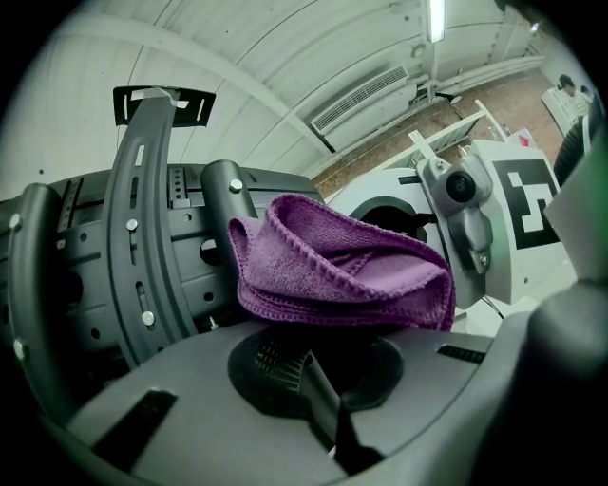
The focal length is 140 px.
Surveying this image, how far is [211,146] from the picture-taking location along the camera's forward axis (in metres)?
1.271

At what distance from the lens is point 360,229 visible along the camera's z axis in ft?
0.229

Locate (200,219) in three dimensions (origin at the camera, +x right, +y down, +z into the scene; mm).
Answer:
(-123, -21, 144)

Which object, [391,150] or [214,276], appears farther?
[391,150]

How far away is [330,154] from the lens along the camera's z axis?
6.856 feet

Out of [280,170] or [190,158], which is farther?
[280,170]

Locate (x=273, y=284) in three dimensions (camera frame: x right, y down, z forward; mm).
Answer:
(-16, 23, 67)

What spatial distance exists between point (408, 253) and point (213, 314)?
17.5 cm

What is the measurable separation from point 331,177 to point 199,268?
237.6 centimetres

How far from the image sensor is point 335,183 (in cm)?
218.4

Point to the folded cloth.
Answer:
(343, 276)

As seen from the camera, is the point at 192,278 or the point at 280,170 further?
the point at 280,170

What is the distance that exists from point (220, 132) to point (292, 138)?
3.003 ft

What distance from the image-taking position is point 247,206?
13.7 centimetres

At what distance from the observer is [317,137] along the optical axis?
1667 millimetres

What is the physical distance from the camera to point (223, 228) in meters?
0.122

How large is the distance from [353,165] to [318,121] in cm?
89.4

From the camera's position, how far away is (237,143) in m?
1.420
